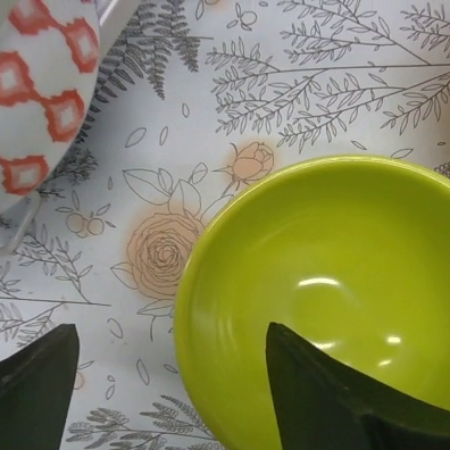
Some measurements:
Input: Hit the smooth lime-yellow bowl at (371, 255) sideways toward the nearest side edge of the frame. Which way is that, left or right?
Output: Right.
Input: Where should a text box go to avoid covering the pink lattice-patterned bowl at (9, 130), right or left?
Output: Right.
